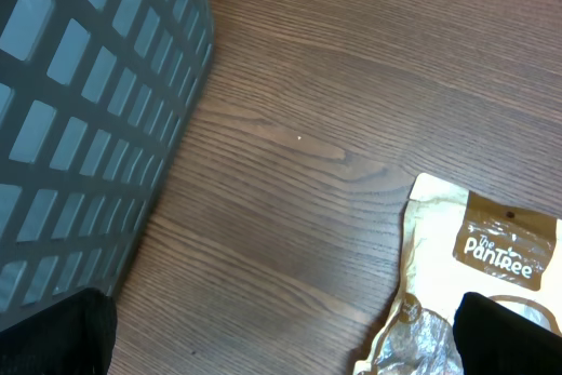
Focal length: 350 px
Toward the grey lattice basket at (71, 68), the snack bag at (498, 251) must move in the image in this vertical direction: up.
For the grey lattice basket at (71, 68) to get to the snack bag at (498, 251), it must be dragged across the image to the right.
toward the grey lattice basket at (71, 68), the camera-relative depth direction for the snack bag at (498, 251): closer
